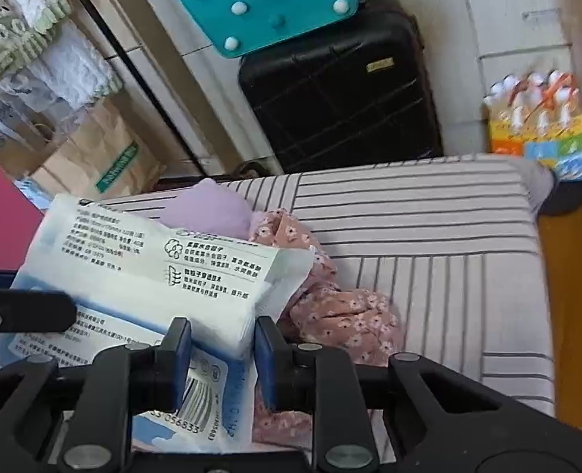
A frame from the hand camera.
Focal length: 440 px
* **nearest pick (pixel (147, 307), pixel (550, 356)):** Pixel (147, 307)
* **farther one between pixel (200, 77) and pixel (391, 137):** Pixel (200, 77)
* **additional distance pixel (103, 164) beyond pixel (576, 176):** 231 mm
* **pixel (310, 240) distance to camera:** 240 mm
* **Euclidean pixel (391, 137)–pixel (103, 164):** 800 mm
